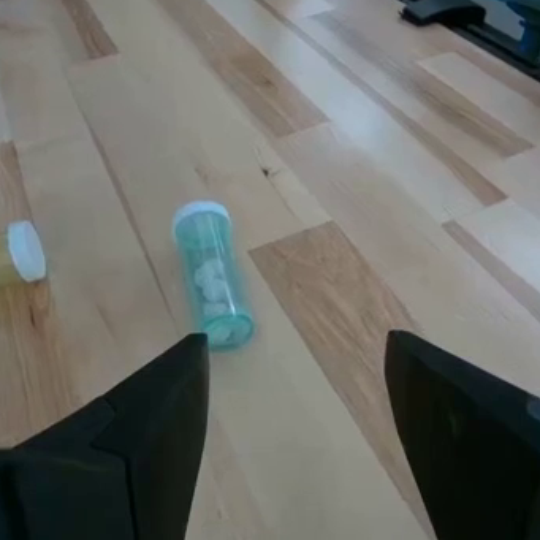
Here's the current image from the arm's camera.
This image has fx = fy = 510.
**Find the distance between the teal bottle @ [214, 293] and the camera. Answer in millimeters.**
Its depth is about 207 mm.

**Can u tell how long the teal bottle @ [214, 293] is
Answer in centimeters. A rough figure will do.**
That's around 7 cm.

